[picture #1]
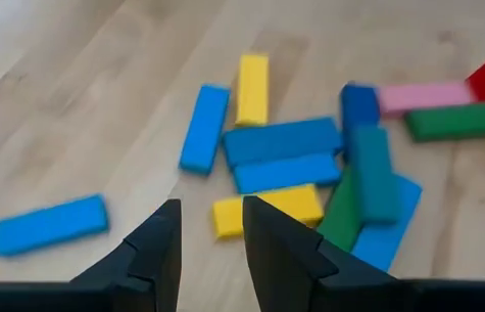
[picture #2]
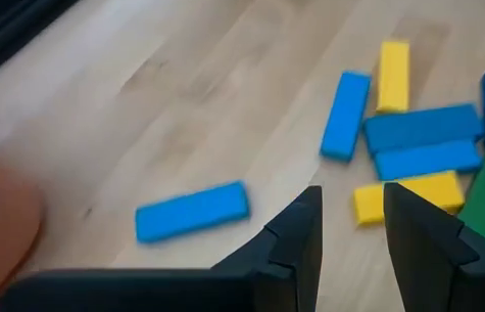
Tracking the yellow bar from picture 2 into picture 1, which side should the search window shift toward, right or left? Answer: left
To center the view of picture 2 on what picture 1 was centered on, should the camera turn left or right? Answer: right
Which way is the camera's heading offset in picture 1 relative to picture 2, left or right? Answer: right
